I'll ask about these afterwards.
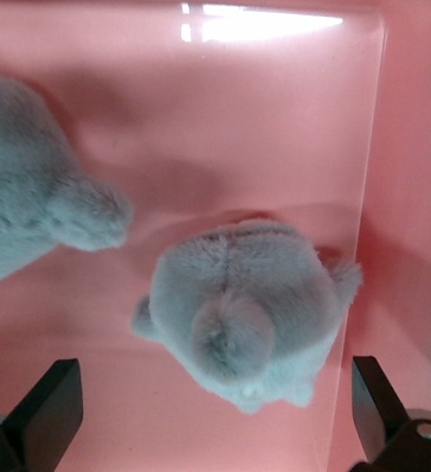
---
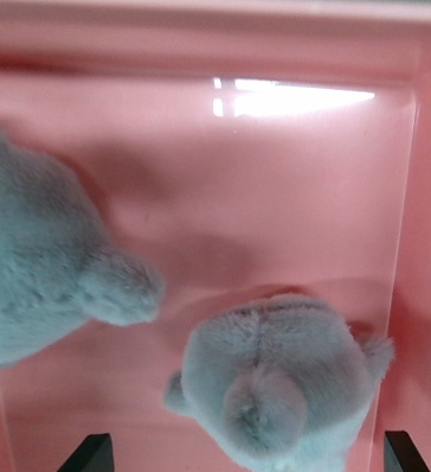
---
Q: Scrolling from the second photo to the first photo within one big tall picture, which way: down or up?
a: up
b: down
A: b
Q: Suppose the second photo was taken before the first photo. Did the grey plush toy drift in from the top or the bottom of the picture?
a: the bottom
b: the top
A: a
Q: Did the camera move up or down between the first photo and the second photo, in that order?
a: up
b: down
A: a
